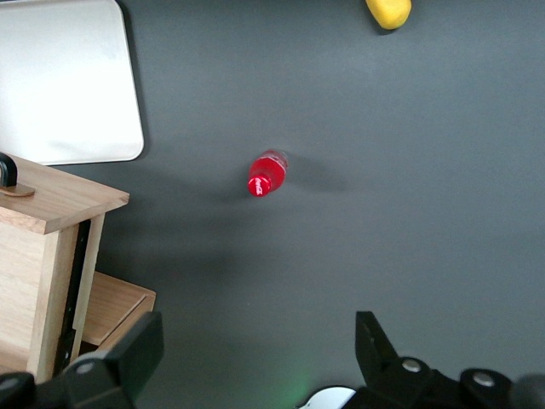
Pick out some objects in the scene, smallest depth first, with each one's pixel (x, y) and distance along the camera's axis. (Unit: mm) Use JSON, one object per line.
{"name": "wooden cabinet", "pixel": [49, 238], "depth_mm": 339}
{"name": "red bottle", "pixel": [266, 174], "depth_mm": 415}
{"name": "white object", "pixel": [68, 95], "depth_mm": 574}

